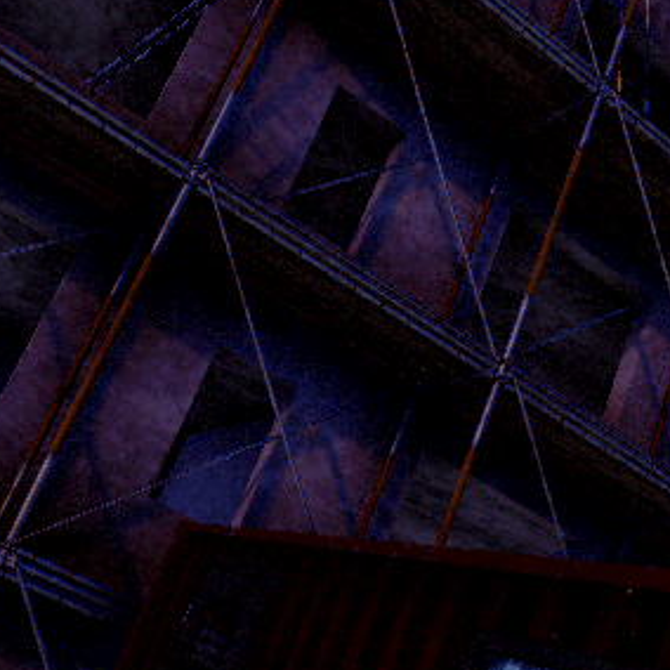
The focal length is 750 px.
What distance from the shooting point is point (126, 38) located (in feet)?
39.9

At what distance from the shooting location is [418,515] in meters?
15.4

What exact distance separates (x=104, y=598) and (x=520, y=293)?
418 inches

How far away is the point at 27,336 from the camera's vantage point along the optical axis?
14.4 metres

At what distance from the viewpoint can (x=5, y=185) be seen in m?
8.06

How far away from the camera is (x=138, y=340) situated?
849 cm

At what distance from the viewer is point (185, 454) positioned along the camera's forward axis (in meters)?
16.3

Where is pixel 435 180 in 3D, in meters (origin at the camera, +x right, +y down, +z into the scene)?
(1.26, -2.05, 11.19)

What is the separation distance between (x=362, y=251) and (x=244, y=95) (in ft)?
8.12

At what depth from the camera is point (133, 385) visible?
8.36 meters

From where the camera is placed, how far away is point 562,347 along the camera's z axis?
52.9 feet

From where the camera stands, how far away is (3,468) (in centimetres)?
743

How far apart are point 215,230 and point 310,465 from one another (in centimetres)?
311

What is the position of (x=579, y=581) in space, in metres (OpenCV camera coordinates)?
(0.84, 0.88, 2.79)

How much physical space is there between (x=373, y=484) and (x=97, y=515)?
11.8ft

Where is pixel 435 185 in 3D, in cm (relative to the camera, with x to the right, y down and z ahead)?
(126, -199, 1117)
